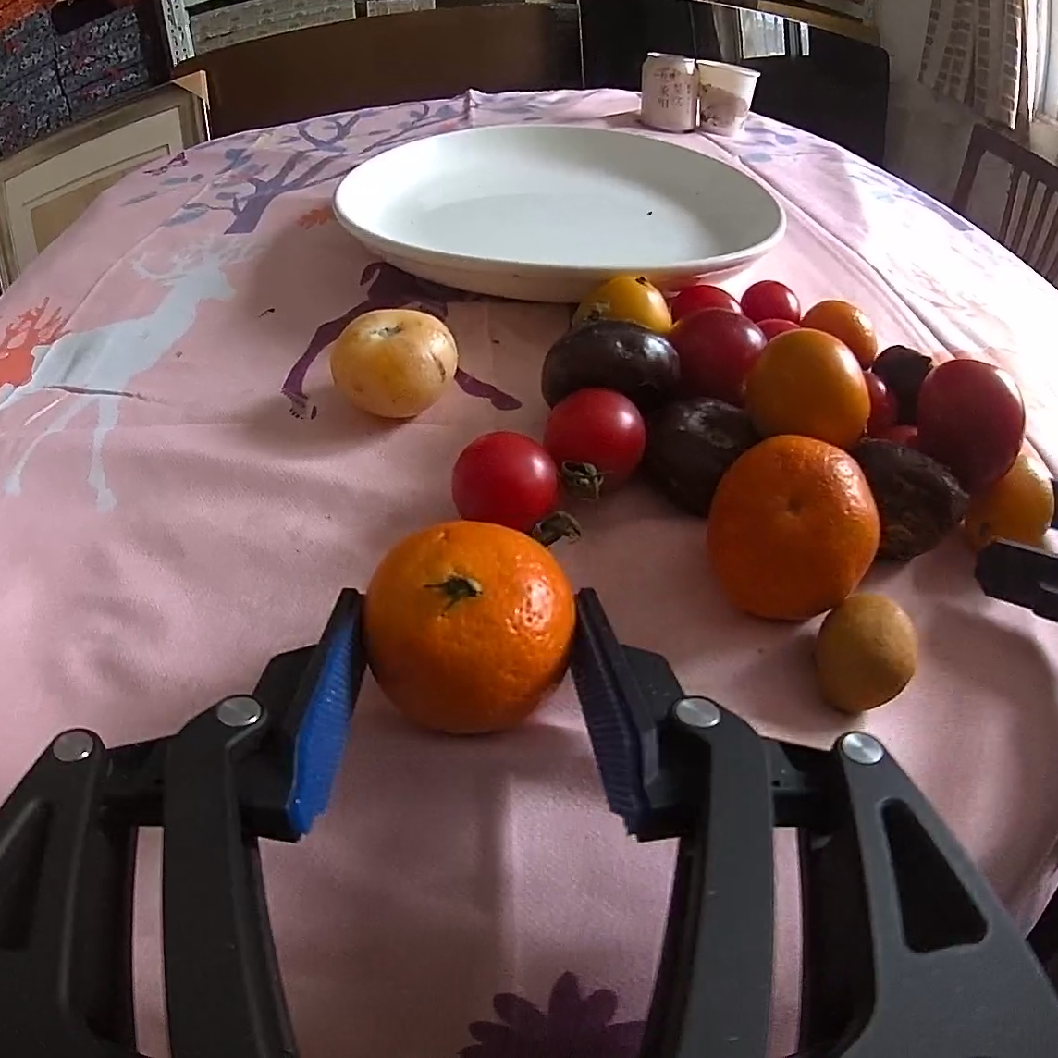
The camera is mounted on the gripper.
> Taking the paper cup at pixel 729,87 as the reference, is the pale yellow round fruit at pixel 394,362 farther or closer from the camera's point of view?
closer
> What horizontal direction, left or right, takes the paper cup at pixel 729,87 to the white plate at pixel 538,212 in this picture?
left
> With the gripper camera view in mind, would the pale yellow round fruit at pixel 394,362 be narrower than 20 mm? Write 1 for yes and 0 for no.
0
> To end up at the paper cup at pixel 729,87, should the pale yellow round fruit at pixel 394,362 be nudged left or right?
right
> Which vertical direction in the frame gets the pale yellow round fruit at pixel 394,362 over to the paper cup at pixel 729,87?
up
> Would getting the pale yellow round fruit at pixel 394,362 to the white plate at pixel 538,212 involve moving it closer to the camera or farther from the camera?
farther
